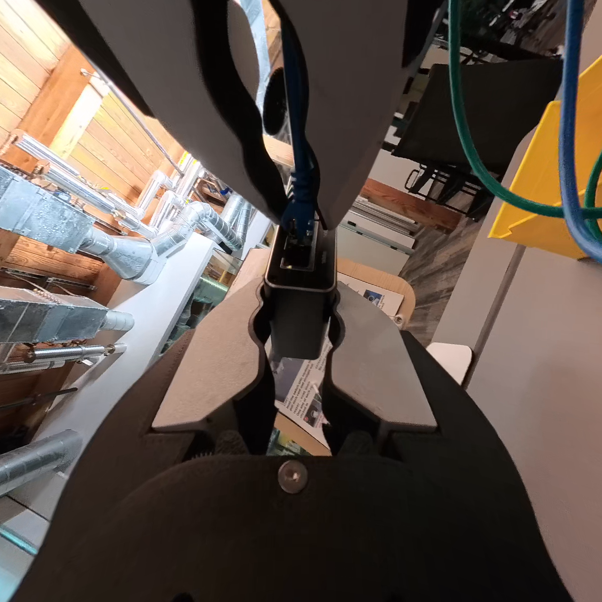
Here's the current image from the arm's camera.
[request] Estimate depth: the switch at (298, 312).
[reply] 0.11 m
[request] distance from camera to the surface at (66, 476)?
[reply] 2.55 m
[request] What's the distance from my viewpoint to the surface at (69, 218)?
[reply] 1.76 m
